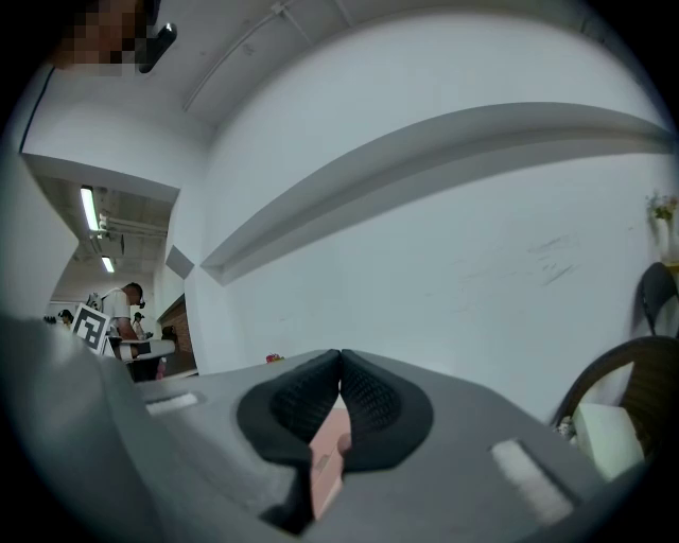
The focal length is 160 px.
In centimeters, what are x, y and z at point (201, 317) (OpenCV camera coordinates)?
(-93.0, 32.0, 84.7)

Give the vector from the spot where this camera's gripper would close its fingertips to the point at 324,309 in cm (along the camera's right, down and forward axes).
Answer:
(-6.0, 10.8, 53.5)

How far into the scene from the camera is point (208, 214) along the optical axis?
2.981ft

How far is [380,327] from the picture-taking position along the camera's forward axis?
537 millimetres

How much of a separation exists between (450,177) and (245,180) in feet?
3.018

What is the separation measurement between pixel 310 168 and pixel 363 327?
0.598m

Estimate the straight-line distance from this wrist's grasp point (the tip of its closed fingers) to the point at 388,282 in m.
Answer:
0.465

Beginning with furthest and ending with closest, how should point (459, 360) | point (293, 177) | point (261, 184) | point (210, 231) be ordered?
point (210, 231)
point (261, 184)
point (293, 177)
point (459, 360)

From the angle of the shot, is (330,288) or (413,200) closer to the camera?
(413,200)

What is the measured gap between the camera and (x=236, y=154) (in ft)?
2.683

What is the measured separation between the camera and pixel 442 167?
1.532ft

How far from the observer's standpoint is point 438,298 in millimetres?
462

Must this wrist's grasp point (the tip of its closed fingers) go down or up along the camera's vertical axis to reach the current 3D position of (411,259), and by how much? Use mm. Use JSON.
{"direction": "up", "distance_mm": 88}

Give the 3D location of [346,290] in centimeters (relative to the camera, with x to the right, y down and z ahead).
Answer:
(2.3, 7.7, 60.5)

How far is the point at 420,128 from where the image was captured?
0.367 meters

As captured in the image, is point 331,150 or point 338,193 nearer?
point 331,150

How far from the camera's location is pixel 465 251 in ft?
1.420

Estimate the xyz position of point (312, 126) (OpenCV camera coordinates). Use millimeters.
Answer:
(-113, -578, 515)

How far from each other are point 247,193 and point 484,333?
110.3cm

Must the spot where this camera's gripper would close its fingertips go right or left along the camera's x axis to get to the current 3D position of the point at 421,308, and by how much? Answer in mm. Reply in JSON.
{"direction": "right", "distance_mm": 272}

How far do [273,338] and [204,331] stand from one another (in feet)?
1.824

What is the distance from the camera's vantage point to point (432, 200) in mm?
486

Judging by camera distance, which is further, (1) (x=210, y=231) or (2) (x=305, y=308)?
(1) (x=210, y=231)

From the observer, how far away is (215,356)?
0.838m

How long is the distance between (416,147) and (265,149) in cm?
69.1

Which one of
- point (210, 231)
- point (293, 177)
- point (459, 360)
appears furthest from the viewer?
point (210, 231)

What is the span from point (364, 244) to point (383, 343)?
1.194 ft
